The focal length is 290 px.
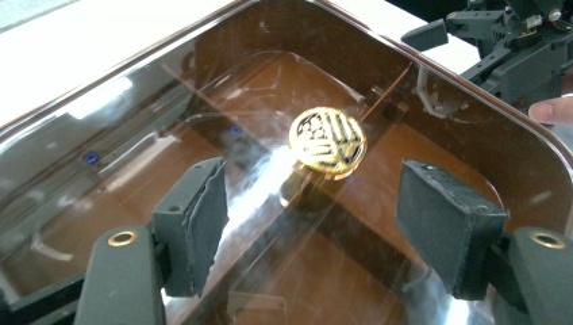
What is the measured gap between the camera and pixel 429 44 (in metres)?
0.278

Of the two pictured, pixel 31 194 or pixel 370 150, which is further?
pixel 370 150

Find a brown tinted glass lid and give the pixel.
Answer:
[204,102]

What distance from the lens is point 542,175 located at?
0.591 ft

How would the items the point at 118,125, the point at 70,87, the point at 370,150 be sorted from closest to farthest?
the point at 70,87
the point at 118,125
the point at 370,150

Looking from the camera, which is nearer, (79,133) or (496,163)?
(79,133)

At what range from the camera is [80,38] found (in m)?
0.266

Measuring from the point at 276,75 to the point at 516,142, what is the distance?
0.184 meters

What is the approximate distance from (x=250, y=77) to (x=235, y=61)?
18mm

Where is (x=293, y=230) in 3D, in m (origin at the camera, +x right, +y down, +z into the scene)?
(0.005, 0.044, 0.191)

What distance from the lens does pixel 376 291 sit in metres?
0.178

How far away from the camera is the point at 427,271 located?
0.185 m

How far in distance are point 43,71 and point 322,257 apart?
0.883 feet

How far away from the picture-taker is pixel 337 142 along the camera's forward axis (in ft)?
0.487

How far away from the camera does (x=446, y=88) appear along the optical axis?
198mm

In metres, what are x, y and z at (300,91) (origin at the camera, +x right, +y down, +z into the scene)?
(0.012, -0.061, 0.251)

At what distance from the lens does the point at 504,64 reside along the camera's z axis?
202 mm

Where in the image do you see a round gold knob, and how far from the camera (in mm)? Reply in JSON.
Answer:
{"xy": [327, 142], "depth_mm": 148}

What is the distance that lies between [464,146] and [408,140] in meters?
0.039
